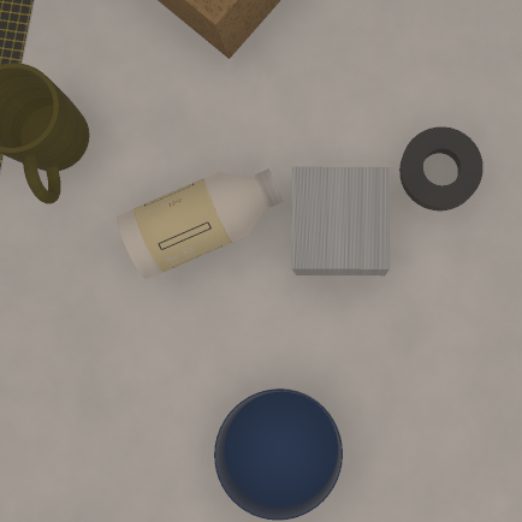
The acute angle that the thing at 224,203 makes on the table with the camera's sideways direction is 23°.
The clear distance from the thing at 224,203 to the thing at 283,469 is 12 centimetres.
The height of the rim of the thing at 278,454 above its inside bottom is 3 centimetres.
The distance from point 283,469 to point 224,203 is 23 centimetres.
